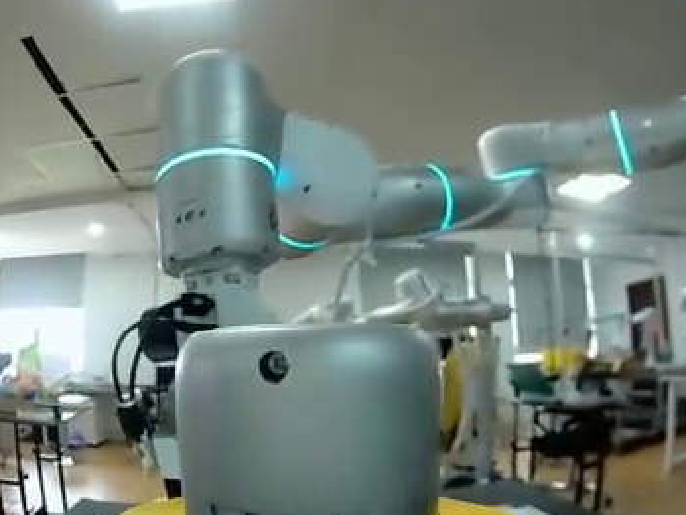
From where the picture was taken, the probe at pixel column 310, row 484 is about 0.06 metres away.
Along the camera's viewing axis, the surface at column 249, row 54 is 2.16 metres out.
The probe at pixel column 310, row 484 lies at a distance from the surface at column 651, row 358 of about 5.36 metres.
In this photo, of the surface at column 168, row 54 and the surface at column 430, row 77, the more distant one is the surface at column 430, row 77.
